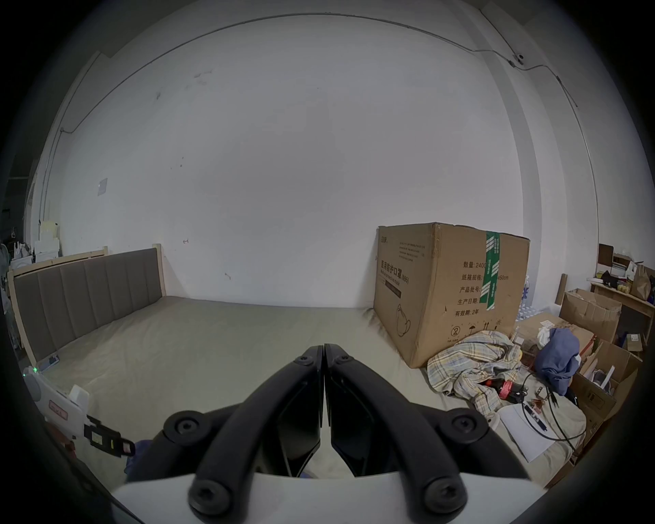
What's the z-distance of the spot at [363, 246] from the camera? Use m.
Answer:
1.127 m.
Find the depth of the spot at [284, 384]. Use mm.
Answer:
Around 67 mm.
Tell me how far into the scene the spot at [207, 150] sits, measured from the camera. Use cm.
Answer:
It's about 99.4 cm away.
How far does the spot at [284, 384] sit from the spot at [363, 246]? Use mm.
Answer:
approx 1094 mm
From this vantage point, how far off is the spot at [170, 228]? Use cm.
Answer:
Somewhere near 106.4 cm.
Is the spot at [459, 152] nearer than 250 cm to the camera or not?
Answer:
yes
